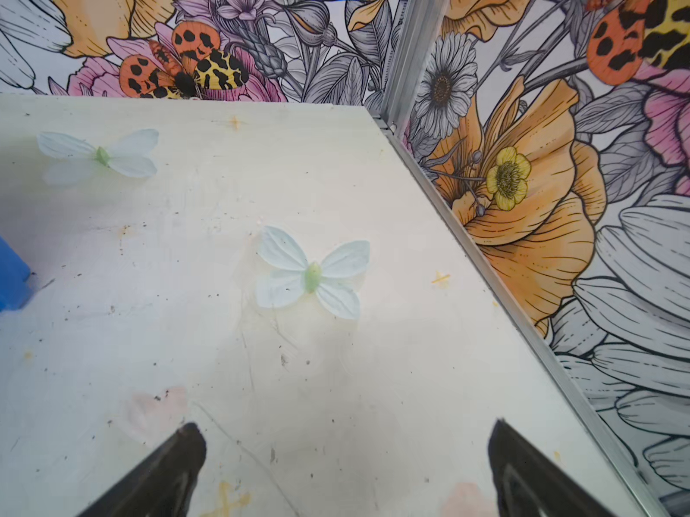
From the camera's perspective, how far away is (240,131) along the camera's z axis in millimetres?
354

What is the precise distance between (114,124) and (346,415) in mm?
364

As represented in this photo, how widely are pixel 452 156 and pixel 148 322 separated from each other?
397 millimetres

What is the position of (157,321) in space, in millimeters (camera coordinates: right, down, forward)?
(-130, 41, 201)

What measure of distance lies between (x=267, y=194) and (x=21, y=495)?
0.805 ft

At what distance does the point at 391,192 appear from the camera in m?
0.341

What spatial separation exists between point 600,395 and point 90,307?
1.422 ft

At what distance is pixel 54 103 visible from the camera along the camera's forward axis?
1.052 feet

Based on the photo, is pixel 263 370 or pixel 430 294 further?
pixel 430 294

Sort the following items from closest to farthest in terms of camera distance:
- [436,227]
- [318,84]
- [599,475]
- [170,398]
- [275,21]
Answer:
[170,398]
[599,475]
[436,227]
[275,21]
[318,84]

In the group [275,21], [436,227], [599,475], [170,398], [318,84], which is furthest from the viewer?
[318,84]

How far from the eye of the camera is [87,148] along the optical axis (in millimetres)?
290

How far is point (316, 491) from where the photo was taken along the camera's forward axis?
0.161 m

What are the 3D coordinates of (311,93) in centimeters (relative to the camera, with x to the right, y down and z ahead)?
(-5.0, -23.1, 44.1)

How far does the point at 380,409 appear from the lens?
0.636 ft

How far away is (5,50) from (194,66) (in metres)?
0.179

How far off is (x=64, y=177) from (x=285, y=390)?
0.271 m

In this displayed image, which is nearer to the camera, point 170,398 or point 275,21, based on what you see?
point 170,398

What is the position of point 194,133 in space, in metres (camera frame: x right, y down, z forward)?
(-0.171, -0.132, 0.334)

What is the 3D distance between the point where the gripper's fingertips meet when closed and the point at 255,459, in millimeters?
103

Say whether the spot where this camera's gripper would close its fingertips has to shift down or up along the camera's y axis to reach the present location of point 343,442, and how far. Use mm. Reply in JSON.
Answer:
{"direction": "down", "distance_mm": 54}

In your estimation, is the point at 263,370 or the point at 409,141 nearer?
the point at 263,370

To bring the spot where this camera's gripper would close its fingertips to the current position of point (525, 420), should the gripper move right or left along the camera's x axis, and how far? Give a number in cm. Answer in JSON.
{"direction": "right", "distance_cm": 13.4}

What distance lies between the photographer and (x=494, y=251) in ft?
1.197

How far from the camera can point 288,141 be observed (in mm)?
363

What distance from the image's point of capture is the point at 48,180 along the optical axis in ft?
0.844

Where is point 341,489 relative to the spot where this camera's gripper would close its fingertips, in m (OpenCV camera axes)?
(-0.001, 0.072, 0.071)
